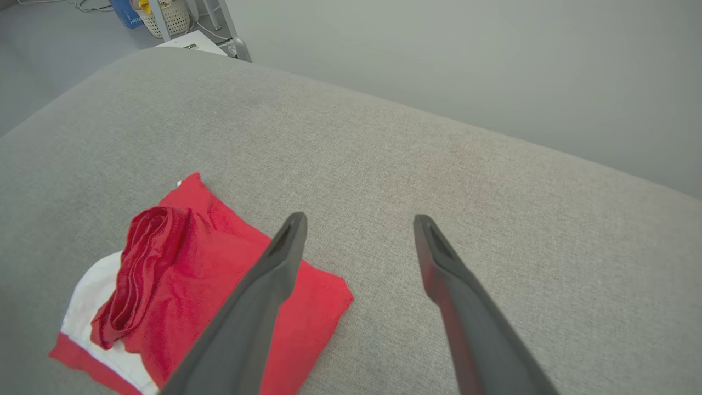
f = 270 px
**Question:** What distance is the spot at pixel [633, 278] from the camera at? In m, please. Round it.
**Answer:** 0.23 meters

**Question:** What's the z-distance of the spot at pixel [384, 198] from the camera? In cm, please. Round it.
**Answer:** 28 centimeters

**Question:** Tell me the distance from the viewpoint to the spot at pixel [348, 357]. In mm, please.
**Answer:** 204 millimeters

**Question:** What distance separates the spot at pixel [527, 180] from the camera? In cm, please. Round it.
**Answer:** 30 centimeters

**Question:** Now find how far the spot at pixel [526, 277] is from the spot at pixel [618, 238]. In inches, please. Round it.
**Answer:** 5 inches

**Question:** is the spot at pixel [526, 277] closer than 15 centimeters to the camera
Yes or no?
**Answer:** no

